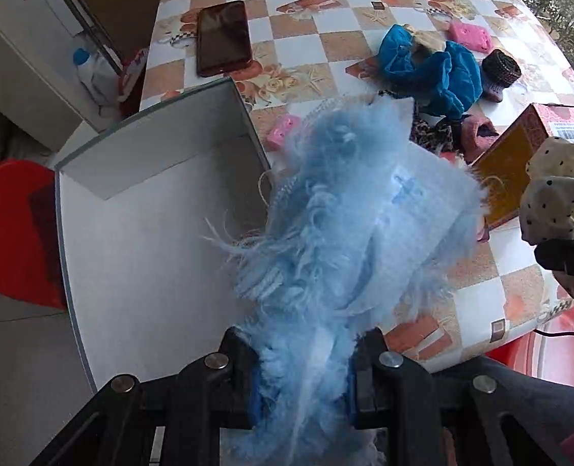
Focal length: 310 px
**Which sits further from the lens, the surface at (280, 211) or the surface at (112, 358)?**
It's the surface at (112, 358).

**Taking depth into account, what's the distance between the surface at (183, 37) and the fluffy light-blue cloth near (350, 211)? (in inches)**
I get 18.5 inches.

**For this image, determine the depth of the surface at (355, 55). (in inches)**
About 14.4 inches from the camera.

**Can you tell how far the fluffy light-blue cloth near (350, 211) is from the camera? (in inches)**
3.0 inches, roughly.

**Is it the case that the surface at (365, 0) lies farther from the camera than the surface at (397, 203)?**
Yes.

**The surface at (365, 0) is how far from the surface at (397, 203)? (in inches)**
roughly 19.5 inches

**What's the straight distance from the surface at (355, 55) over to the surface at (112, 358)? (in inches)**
It's about 17.8 inches.

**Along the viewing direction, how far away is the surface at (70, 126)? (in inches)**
The camera is 36.2 inches from the surface at (70, 126).

